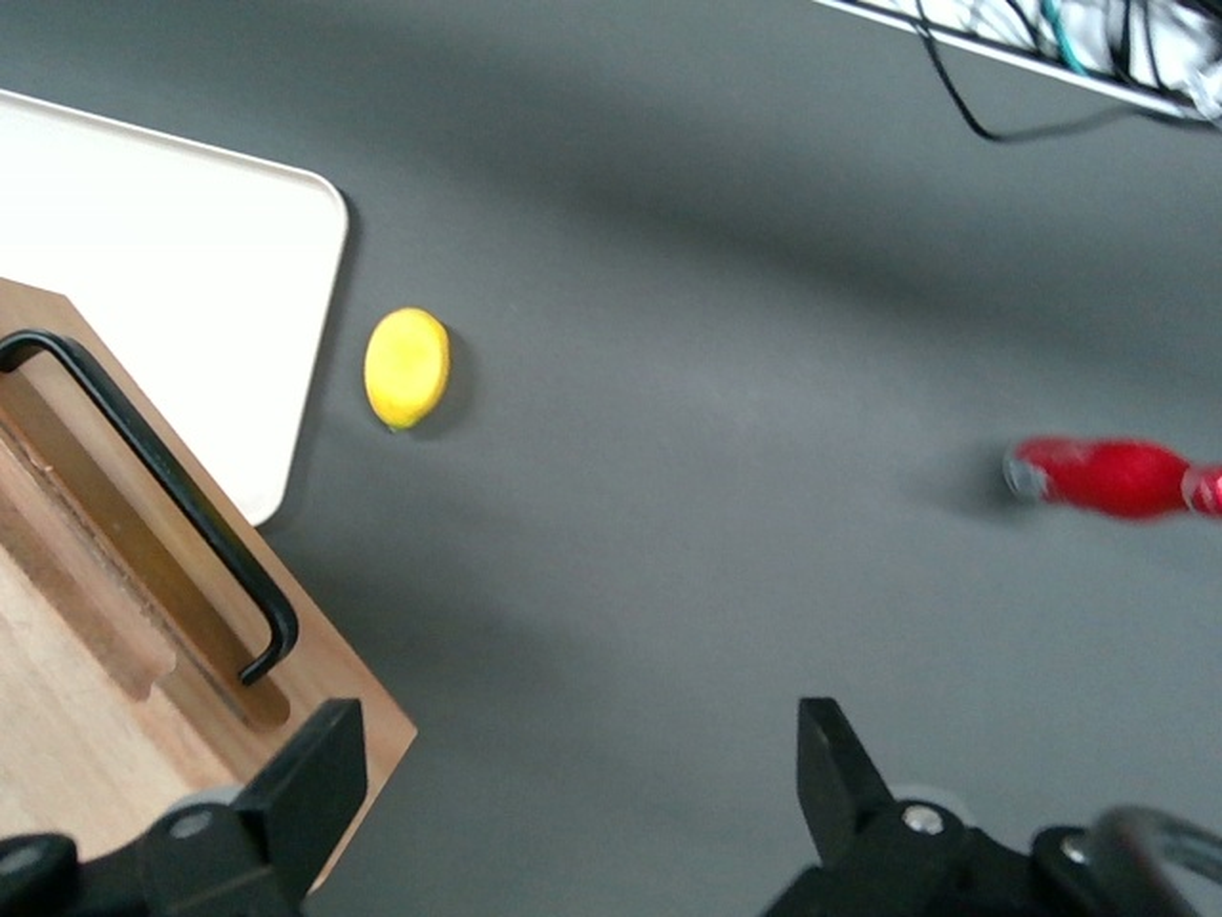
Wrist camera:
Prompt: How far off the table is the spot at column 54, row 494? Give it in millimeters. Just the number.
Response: 282

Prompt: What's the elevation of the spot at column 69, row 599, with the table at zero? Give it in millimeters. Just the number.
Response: 296

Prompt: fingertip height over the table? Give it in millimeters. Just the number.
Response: 410

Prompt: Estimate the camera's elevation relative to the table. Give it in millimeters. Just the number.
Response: 562

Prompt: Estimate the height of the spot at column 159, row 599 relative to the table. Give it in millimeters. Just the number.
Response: 276

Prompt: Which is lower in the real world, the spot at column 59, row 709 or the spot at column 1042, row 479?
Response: spot at column 1042, row 479

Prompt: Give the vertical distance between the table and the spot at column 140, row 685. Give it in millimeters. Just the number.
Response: 300

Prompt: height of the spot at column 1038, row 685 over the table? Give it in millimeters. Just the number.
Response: 0

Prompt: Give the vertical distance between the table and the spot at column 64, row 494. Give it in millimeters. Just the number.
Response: 280

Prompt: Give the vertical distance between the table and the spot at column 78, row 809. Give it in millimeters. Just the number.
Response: 229

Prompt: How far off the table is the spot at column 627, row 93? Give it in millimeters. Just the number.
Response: 0

